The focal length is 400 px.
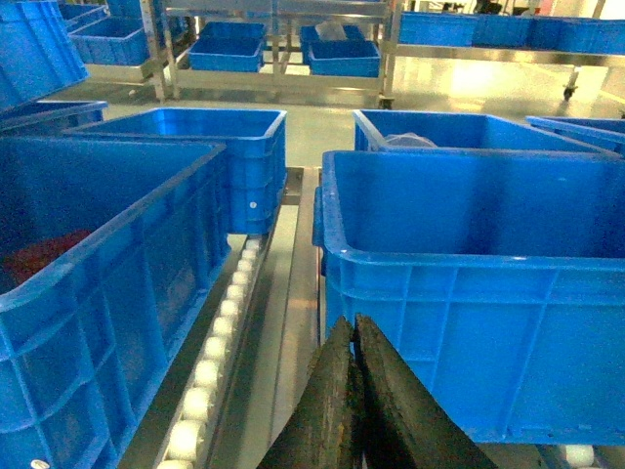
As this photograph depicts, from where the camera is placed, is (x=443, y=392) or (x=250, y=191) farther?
(x=250, y=191)

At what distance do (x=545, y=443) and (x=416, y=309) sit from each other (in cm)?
16.0

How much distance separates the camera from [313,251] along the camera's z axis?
1.890 feet

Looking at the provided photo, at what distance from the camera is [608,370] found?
0.279m

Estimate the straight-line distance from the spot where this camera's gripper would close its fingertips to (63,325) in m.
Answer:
0.193

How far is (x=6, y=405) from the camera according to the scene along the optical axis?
19.9 cm

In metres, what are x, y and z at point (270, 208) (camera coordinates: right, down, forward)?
(-0.088, -0.061, 0.677)

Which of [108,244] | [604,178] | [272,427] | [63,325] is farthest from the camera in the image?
[604,178]

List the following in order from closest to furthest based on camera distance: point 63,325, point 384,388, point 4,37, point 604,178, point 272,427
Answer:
point 384,388 → point 63,325 → point 272,427 → point 604,178 → point 4,37

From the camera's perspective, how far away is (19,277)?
0.482m

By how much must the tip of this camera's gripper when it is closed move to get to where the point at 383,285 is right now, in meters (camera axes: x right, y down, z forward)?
(0.029, 0.004, 0.145)

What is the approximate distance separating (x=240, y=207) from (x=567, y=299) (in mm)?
488

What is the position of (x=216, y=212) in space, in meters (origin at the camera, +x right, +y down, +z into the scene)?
(-0.141, -0.042, 0.523)

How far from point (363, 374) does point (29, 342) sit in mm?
191

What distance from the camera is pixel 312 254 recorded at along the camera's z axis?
1.862 ft

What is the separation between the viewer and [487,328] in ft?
0.851

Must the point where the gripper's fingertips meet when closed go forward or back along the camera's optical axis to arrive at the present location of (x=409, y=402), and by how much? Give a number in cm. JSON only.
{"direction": "back", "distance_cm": 3.1}

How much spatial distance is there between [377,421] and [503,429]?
275 millimetres

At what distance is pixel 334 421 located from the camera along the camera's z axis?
6.8cm

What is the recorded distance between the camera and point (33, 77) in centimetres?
74.2

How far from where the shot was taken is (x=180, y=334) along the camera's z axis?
1.325 ft

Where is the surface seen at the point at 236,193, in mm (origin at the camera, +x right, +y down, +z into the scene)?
(-135, -79, 621)

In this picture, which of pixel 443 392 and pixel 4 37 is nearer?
pixel 443 392

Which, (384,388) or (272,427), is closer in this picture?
(384,388)

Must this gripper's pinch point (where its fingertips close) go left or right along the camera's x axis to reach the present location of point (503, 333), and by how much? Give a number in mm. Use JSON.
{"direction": "right", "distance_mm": 112}

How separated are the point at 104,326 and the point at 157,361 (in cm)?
10.5

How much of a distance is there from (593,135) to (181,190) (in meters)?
0.760
